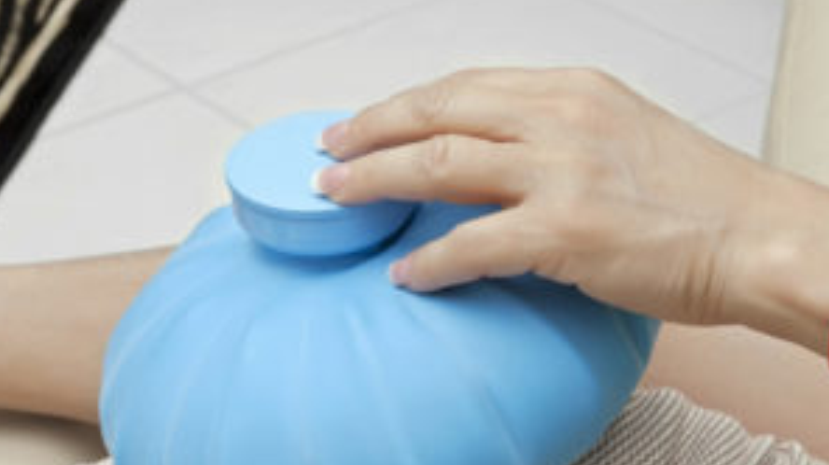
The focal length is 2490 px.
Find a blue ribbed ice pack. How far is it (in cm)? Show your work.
Pixel: (348, 371)
Endpoints: (107, 359), (634, 387)
Apparent size = √((634 − 107)² + (387 − 359)²) = 528 px
Real size ≈ 19.0 cm
Depth = focal length × real size ÷ apparent size = 2490 × 19.0 ÷ 528 = 89.6 cm
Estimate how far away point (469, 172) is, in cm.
87.8
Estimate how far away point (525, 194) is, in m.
0.880
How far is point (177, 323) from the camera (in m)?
0.923
